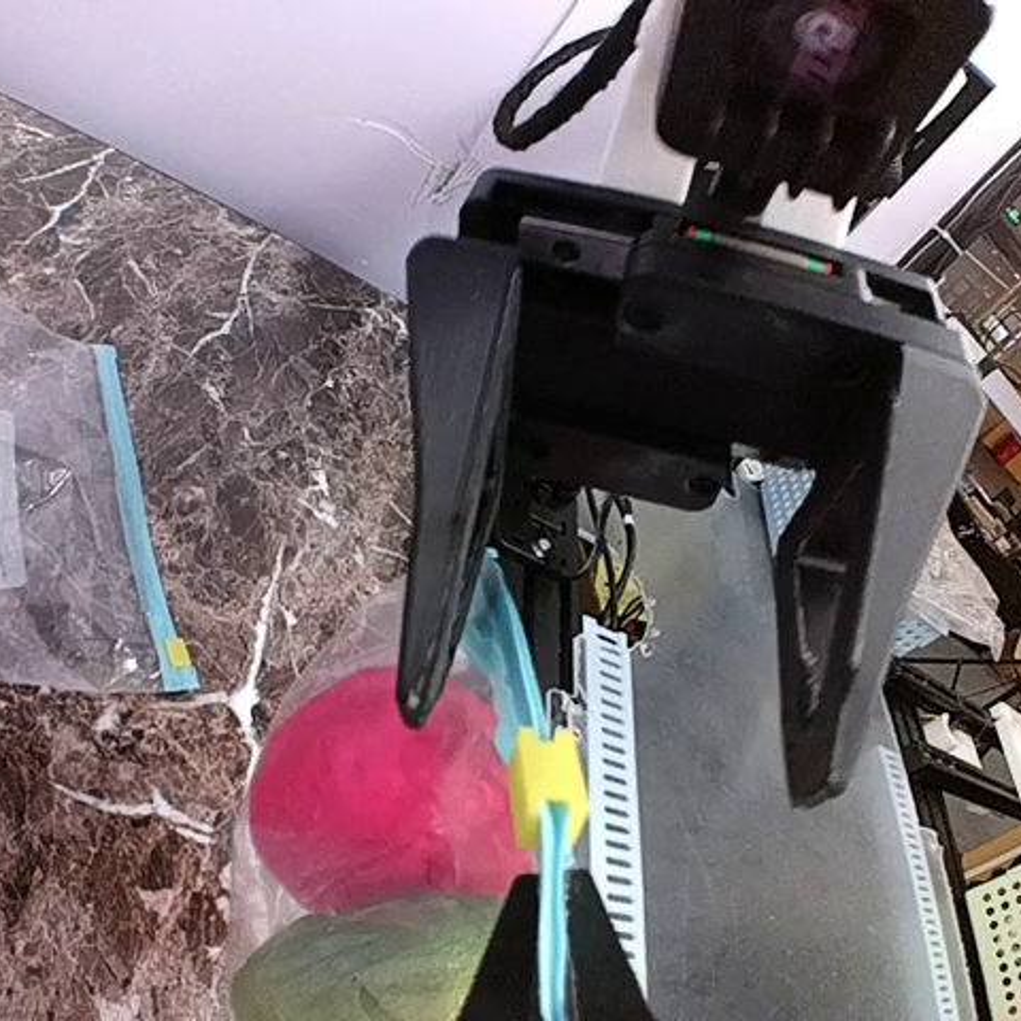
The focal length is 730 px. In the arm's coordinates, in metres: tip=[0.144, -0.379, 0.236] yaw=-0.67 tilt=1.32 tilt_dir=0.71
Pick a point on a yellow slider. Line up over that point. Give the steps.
Yellow slider: pixel (549, 788)
Where the gripper would land: (440, 946)
Offset right in the image ≈ -0.007 m (as if seen from straight overhead; perspective puts the point's pixel right of the landing spot)
Offset up in the image ≈ 0.012 m
Image right, in the arm's axes = (cos(yaw), sin(yaw)) = (cos(-0.67), sin(-0.67)) = (0.784, -0.621)
Image up, in the arm's axes = (-sin(yaw), cos(yaw)) = (0.621, 0.784)
Move = offset right × image right + offset up × image up = -0.007 × (0.784, -0.621) + 0.012 × (0.621, 0.784) = (0.002, 0.014) m
New position = tip + move = (0.144, -0.379) + (0.002, 0.014) = (0.146, -0.365) m
Length of the move = √(0.002² + 0.014²) = 0.014 m
Lined up before moving (within 0.02 m)? 0.014 < 0.02, so yes
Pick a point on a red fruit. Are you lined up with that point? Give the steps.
Red fruit: pixel (375, 788)
Where the gripper would land: (440, 946)
Offset right in the image ≈ -0.008 m
Offset up in the image ≈ 0.037 m
Image right, in the arm's axes = (cos(yaw), sin(yaw)) = (cos(-0.67), sin(-0.67)) = (0.784, -0.621)
Image up, in the arm's axes = (-sin(yaw), cos(yaw)) = (0.621, 0.784)
Move = offset right × image right + offset up × image up = -0.008 × (0.784, -0.621) + 0.037 × (0.621, 0.784) = (0.017, 0.034) m
New position = tip + move = (0.144, -0.379) + (0.017, 0.034) = (0.161, -0.345) m
Length of the move = √(0.017² + 0.034²) = 0.038 m
Lined up (within 0.02 m)? 0.038 ≥ 0.02, so no
